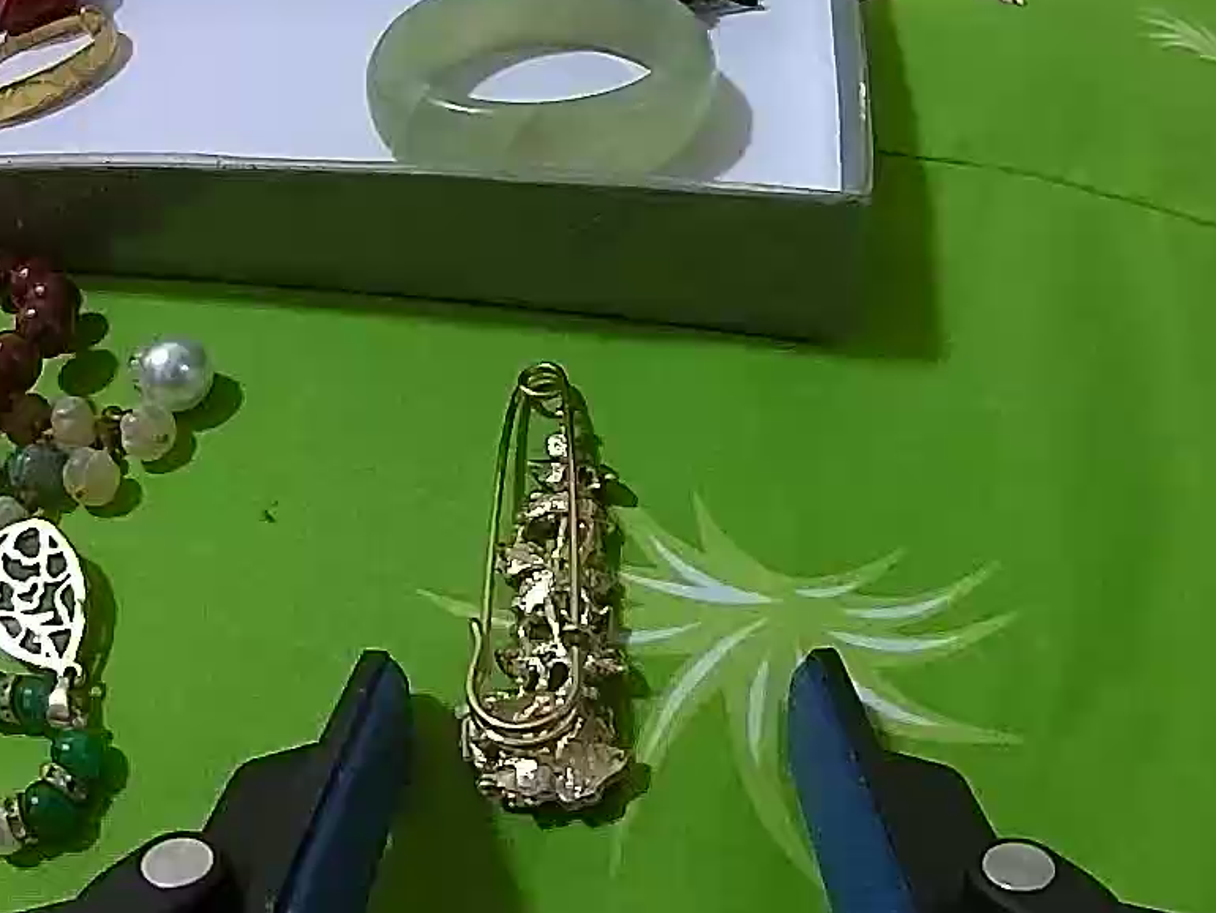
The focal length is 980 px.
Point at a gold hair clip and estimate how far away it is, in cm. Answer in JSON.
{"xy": [550, 601], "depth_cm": 13.4}
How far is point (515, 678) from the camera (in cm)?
12.9
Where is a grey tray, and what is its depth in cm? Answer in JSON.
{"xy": [311, 231], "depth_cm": 16.8}
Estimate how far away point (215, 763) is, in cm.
12.2
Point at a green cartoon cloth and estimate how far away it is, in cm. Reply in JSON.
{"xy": [1145, 425], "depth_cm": 15.9}
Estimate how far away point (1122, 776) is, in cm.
11.8
